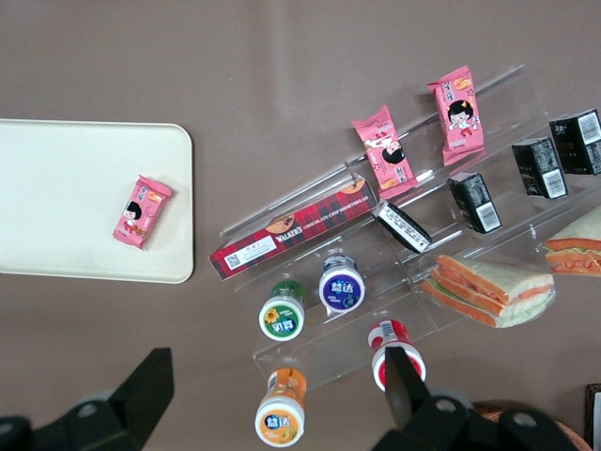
**Find the distance between pixel (235, 318) and the camera. Give it in meters. No need to be exact.**
Estimated at 0.63 m.

**Estimate the distance that separates pixel (81, 199) and pixel (139, 314). Give it in meters. No need to be exact.**
Roughly 0.22 m.

**Tell me the distance between pixel (9, 261) and pixel (296, 189). Give it in meters. No need to be exact.**
Best guess: 0.53 m.

**How far is pixel (235, 318) from pixel (199, 166) (meters)? No need to be exact.**
~0.27 m

**Tell me the distance from the viewpoint to pixel (199, 166). Give it in meters. No need to be exact.**
Looks like 0.59 m.

**Can you tell how far pixel (9, 261) is from the camera (meters)? No need to be exact.**
0.64 m from the camera.

